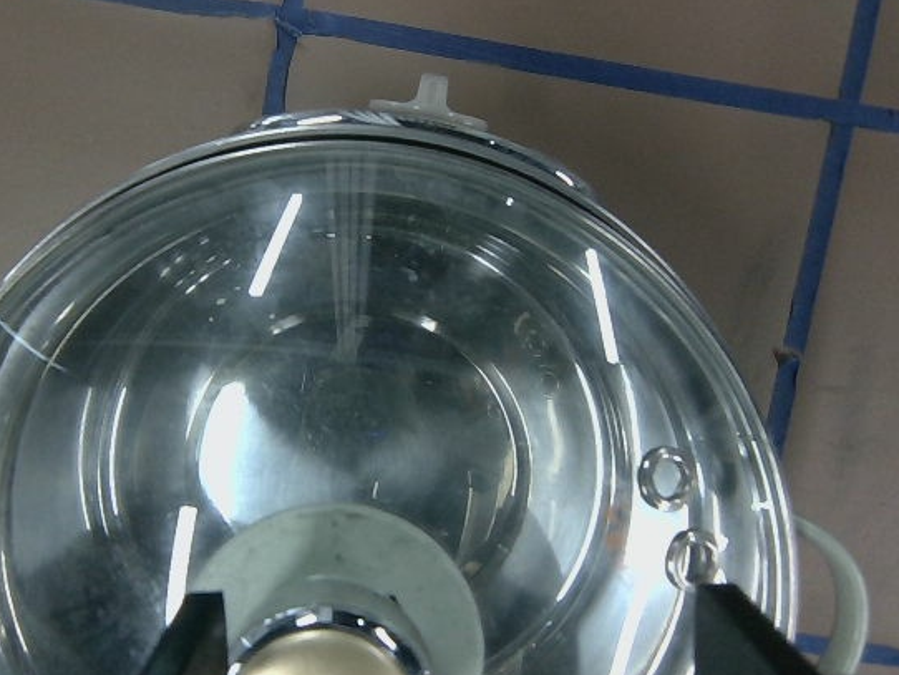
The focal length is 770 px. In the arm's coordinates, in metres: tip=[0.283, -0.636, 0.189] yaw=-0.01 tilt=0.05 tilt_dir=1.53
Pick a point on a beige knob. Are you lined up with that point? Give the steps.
Beige knob: pixel (327, 664)
Going straight down, the gripper lands at: (452, 585)
Error right in the image ≈ -0.026 m
Error up in the image ≈ -0.005 m
Image right, in the arm's axes = (cos(yaw), sin(yaw)) = (cos(-0.01), sin(-0.01)) = (1.000, -0.010)
Image up, in the arm's axes = (-sin(yaw), cos(yaw)) = (0.010, 1.000)
Move = error right × image right + error up × image up = -0.026 × (1.000, -0.010) + (-0.005) × (0.010, 1.000) = (-0.026, -0.005) m
Goal = tip + move = (0.283, -0.636) + (-0.026, -0.005) = (0.257, -0.641) m
Distance to move = √((-0.026)² + (-0.005)²) = 0.026 m
Lined up (within 0.02 m)? 0.026 ≥ 0.02, so no
